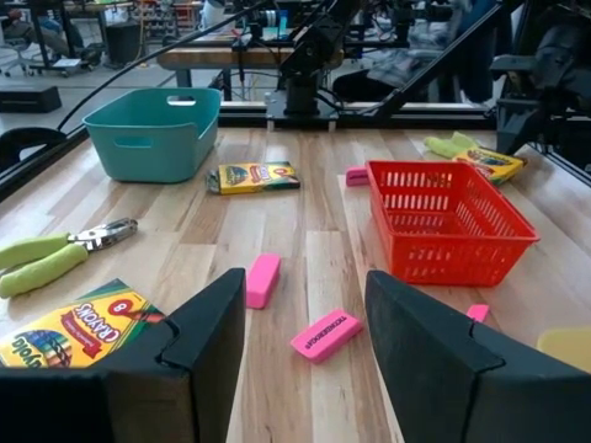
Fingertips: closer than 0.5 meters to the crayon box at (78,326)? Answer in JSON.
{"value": true}
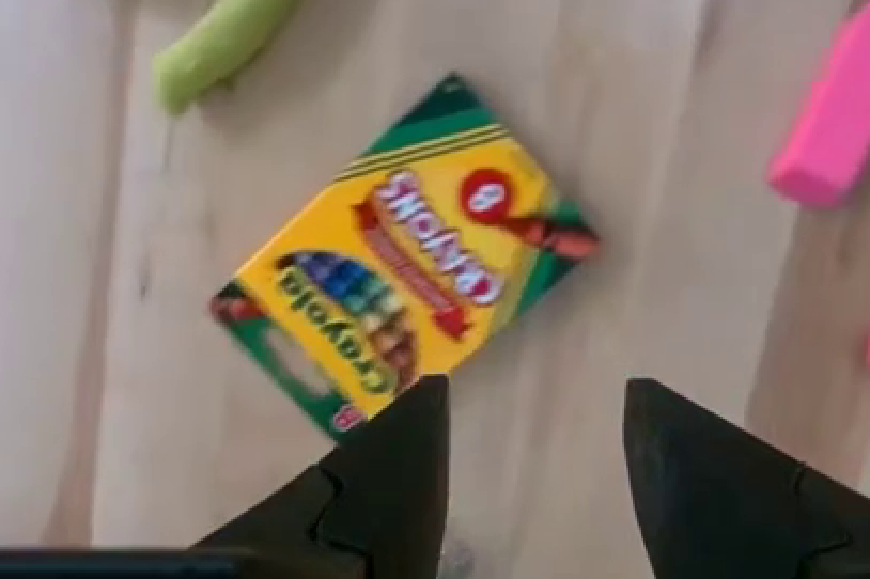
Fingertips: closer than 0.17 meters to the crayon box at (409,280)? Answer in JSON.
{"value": true}
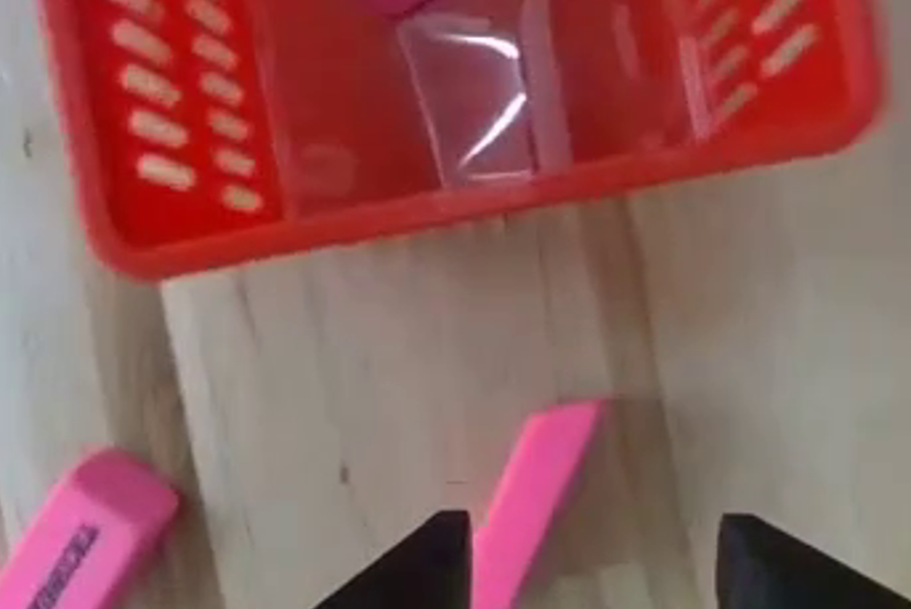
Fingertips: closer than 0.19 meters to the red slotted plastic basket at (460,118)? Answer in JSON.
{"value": true}
